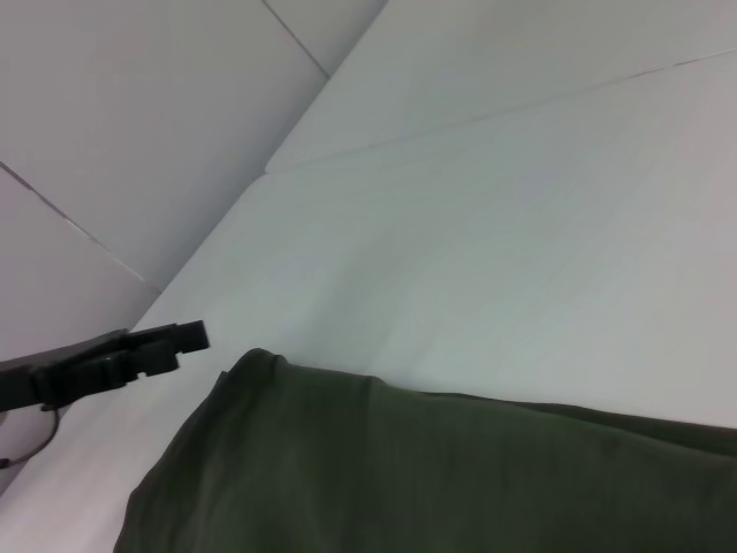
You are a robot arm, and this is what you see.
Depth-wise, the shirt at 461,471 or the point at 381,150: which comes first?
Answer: The shirt at 461,471
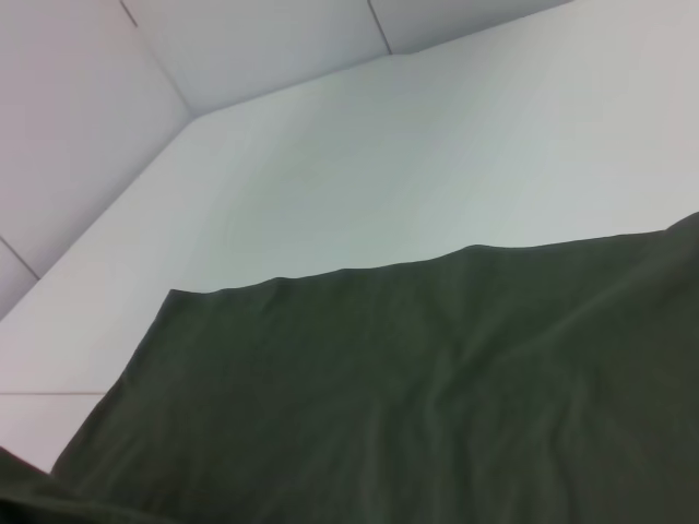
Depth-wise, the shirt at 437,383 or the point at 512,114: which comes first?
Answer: The shirt at 437,383
